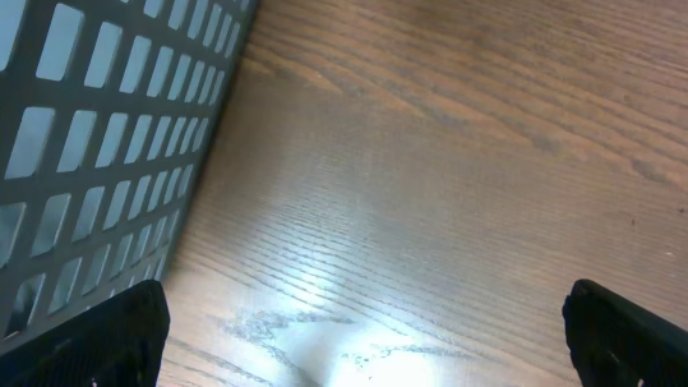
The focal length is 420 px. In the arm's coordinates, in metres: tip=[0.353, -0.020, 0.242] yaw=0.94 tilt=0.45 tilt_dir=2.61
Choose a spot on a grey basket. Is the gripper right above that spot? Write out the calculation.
Grey basket: pixel (101, 12)
Where the gripper would land: (376, 196)
Gap right in the picture ≈ -0.103 m
Gap up in the picture ≈ 0.089 m
Picture right, in the arm's axes = (cos(yaw), sin(yaw)) = (cos(0.94), sin(0.94)) = (0.590, 0.808)
Picture up, in the arm's axes = (-sin(yaw), cos(yaw)) = (-0.808, 0.590)
Move = gap right * picture right + gap up * picture up = -0.103 * (0.590, 0.808) + 0.089 * (-0.808, 0.590) = (-0.133, -0.031) m
Target = tip + move = (0.353, -0.020) + (-0.133, -0.031) = (0.220, -0.051) m
Distance to move = sqrt((-0.133)^2 + (-0.031)^2) = 0.137 m
Lined up (within 0.02 m)? 0.137 >= 0.02, so no
